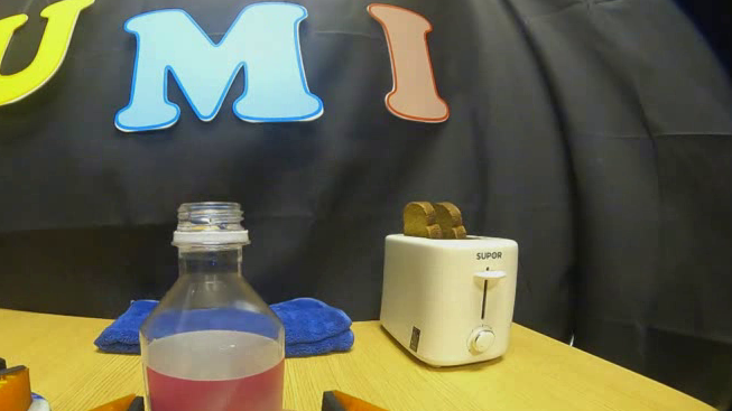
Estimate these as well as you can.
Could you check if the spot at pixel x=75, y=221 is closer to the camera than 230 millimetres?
No
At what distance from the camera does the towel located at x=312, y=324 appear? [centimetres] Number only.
45.4
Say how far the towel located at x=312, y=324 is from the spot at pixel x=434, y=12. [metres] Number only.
0.800
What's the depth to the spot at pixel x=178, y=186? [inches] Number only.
20.2
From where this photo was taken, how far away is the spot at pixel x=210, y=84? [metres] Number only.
0.540
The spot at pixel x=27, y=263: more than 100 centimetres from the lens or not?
No
